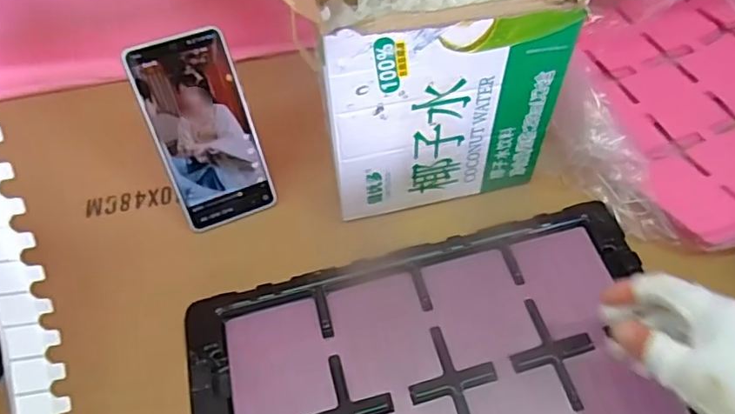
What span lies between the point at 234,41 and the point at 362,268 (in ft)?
0.906

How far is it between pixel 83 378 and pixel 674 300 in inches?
15.74

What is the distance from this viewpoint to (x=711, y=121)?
56.3cm

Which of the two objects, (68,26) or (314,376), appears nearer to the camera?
(314,376)

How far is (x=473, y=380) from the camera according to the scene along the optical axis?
17.29 inches

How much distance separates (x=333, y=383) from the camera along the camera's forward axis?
0.444 meters

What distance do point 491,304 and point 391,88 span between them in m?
0.199

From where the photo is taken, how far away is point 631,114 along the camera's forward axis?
0.576 metres

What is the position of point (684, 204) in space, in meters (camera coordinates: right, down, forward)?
(0.290, -0.002, 0.515)

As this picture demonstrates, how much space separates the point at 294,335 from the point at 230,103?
19.6cm

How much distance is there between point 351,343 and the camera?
461 millimetres

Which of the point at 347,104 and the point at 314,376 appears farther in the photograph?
the point at 314,376

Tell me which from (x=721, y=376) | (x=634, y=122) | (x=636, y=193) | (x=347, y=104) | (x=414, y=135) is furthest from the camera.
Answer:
(x=634, y=122)

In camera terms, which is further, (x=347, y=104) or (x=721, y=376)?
(x=347, y=104)

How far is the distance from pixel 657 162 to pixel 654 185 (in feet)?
0.081

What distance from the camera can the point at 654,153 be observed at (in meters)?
0.546

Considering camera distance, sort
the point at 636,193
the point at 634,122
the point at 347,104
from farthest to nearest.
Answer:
1. the point at 634,122
2. the point at 636,193
3. the point at 347,104

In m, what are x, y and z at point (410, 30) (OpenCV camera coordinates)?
(0.028, -0.113, 0.362)

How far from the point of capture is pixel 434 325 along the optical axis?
465 millimetres

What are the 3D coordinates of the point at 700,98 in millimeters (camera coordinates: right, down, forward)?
(351, -114, 584)

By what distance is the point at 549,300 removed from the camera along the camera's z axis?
0.473 metres

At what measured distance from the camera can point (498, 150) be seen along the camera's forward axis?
485 millimetres

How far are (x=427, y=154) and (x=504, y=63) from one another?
10.2cm
